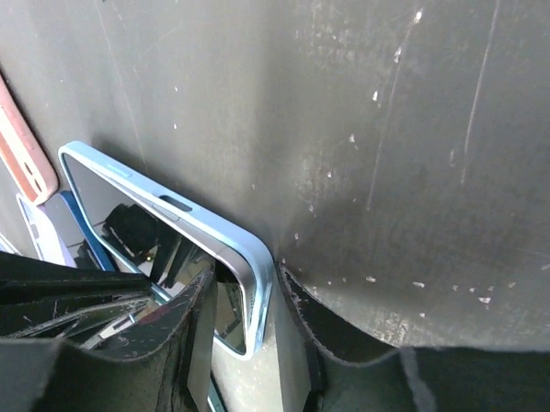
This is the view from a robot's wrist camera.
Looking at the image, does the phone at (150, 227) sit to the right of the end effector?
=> Nope.
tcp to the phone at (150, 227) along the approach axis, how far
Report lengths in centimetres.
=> 4 cm.
